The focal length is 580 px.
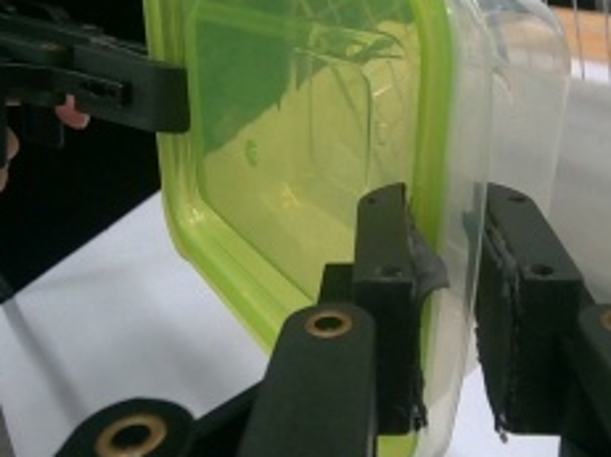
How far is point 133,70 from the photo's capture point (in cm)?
19.8

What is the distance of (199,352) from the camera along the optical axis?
15.81 inches

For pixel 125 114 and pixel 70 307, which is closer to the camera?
pixel 125 114

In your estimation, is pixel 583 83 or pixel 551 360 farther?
pixel 583 83

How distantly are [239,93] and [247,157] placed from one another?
0.072 feet

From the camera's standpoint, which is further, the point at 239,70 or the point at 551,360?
the point at 239,70

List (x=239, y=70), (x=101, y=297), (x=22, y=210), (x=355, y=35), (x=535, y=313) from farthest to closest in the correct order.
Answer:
(x=22, y=210)
(x=101, y=297)
(x=239, y=70)
(x=355, y=35)
(x=535, y=313)

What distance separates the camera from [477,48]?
8.4cm

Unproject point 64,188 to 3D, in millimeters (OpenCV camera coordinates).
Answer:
(-412, -71, 1072)

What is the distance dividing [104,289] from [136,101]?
32.1 centimetres

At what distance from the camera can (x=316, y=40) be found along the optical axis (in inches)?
6.64

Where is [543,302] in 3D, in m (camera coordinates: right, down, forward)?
(0.030, 0.009, 0.068)

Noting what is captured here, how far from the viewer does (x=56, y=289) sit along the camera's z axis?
52.2cm

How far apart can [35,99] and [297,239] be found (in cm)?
9.9

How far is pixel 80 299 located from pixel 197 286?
4.36 inches

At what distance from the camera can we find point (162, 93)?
0.202m

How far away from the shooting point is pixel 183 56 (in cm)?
20.8

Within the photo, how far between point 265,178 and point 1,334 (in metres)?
0.395

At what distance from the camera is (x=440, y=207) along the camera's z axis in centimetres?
8.6

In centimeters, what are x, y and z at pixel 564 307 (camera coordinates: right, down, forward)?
(3.2, 1.0, 6.8)

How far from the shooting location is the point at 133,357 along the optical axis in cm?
42.5

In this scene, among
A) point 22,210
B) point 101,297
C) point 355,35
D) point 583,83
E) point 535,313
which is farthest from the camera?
point 22,210
